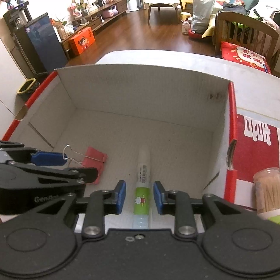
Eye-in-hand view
Taking 3 meters as the threshold, is the point at (36, 82) beyond it from the camera?
no
Taking depth into account, what's the distance between the point at (209, 31) and the point at (56, 156)?
about 1.93 meters
I want to know how far the point at (21, 160) is from the camera.
about 0.15 meters
please estimate depth for the point at (70, 187)
about 0.11 meters
Camera distance of the point at (98, 36)?
about 2.40 meters
Looking at this photo, is the point at (209, 31) or the point at (56, 156) farther from where the picture was taken?
the point at (209, 31)
